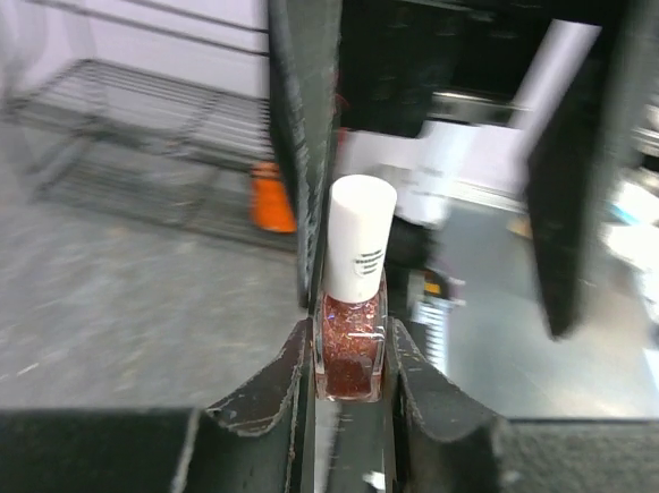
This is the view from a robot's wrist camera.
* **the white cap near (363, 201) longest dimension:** 3 cm
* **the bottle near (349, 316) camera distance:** 12 cm
